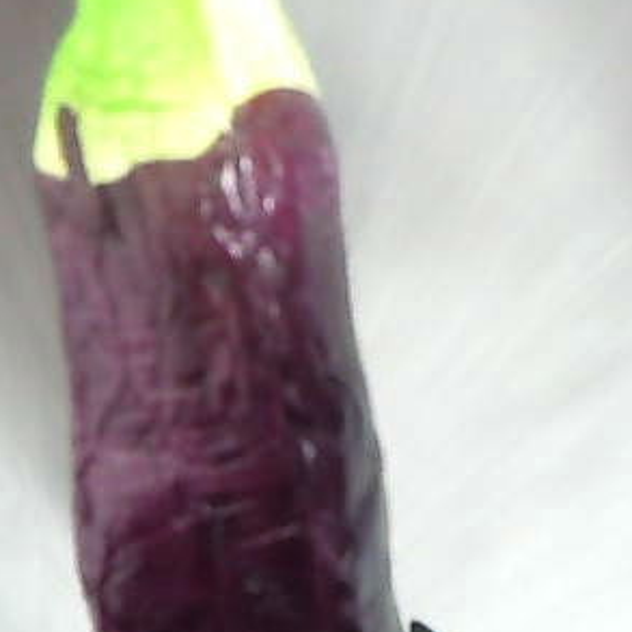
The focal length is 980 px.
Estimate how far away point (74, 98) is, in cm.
8.6
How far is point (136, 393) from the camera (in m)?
0.089
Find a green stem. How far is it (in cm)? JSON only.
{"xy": [162, 37], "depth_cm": 8.2}
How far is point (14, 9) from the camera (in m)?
0.213
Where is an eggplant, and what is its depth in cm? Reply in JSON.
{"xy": [227, 566], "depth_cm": 9.1}
